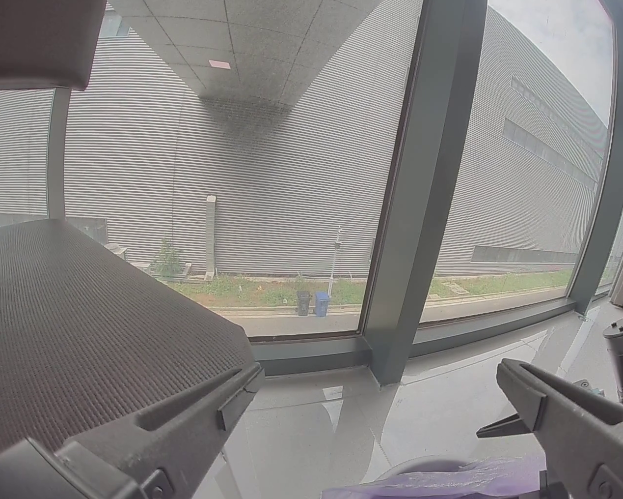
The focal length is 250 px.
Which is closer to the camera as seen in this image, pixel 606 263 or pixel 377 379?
pixel 377 379

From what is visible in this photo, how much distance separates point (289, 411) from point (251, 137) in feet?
2.007

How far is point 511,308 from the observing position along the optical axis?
3.013ft

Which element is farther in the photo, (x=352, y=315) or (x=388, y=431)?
(x=352, y=315)

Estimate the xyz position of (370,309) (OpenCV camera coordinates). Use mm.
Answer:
(163, 172, 695)

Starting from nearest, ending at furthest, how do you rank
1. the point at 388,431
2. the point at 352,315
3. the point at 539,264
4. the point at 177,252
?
1. the point at 388,431
2. the point at 177,252
3. the point at 352,315
4. the point at 539,264

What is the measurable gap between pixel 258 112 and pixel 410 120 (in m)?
0.349

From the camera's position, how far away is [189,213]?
0.560 m

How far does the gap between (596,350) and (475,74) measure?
1.308m

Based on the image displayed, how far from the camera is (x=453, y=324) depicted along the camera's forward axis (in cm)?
80.5

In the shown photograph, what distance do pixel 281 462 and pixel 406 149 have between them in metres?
0.724

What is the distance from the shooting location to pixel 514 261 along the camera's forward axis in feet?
2.684

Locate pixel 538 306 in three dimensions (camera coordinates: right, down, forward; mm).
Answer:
(1137, 313, 951)

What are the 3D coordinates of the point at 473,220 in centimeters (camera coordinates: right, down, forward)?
(51.3, -9.3, 70.2)

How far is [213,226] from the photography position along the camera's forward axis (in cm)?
58.0

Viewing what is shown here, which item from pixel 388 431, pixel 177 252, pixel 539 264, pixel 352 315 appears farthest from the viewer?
pixel 539 264

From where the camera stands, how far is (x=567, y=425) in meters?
0.036

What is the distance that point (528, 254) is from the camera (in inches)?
32.73

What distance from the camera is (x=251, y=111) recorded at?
0.511 meters

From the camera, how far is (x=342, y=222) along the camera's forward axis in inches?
25.05

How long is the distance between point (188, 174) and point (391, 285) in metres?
0.528

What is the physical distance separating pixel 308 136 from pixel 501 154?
2.056 ft
